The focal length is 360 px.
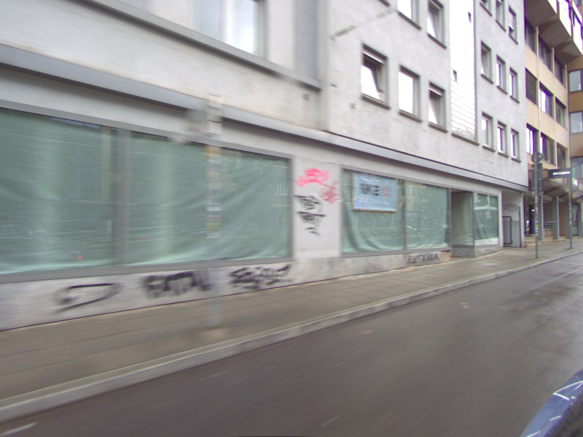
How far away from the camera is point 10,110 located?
4.38 meters

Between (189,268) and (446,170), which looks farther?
(446,170)

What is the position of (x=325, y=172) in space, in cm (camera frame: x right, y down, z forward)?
(78, -102, 831)

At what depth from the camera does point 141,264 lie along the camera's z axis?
17.8 feet

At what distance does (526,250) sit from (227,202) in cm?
1439

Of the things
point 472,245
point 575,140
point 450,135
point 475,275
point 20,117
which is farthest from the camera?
point 575,140

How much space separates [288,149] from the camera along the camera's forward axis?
7.55 meters

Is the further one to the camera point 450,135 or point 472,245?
point 472,245

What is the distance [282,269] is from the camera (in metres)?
7.34

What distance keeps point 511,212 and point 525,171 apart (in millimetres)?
2173

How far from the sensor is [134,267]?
532 cm

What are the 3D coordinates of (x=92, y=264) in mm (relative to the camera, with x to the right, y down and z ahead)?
(-2791, 623, 4948)

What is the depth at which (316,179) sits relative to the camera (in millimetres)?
8121

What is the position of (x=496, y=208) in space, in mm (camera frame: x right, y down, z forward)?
(8683, -409, 15797)

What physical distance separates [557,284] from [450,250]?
6236 mm

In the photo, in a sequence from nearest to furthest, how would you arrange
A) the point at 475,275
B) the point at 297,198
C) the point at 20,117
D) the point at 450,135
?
1. the point at 20,117
2. the point at 297,198
3. the point at 475,275
4. the point at 450,135

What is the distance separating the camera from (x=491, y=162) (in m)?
14.9

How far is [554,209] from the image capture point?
26506mm

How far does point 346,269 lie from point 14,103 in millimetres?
6955

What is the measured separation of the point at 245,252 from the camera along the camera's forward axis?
681 cm

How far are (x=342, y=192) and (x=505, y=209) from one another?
46.7 feet

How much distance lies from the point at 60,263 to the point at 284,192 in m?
4.22

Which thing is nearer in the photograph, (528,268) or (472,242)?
(528,268)
